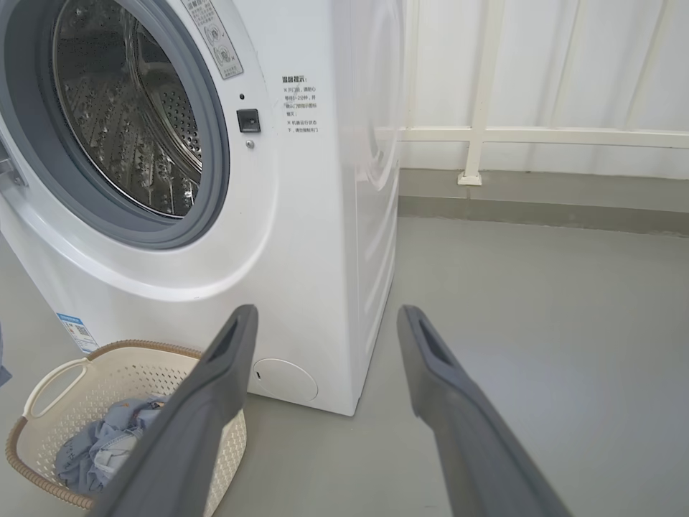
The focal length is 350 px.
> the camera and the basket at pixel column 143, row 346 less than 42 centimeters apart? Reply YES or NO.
NO
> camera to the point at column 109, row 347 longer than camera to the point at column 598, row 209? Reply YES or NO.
NO
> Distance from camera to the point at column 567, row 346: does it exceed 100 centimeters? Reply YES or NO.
NO
